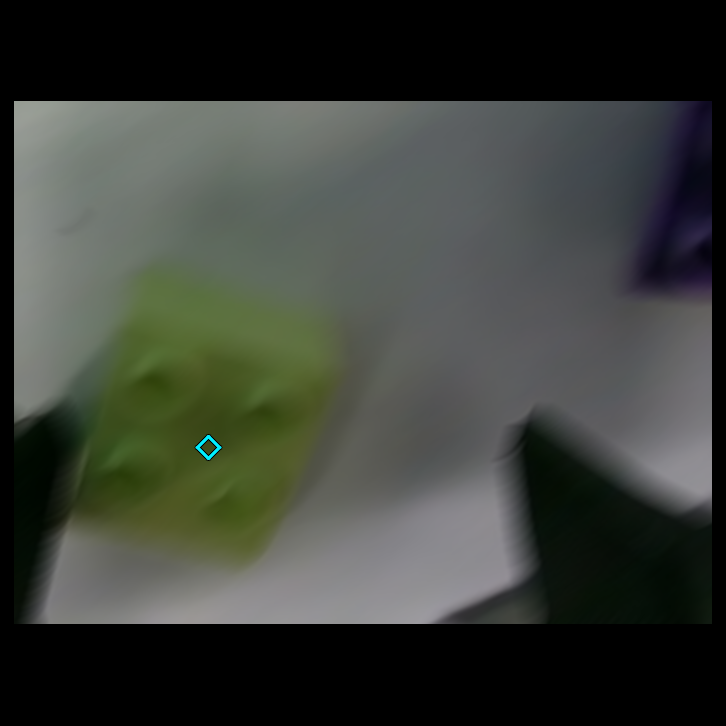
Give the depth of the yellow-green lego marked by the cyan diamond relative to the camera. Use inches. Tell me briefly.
Depth: 5.2 inches.
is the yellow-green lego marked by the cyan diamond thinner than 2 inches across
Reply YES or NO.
YES
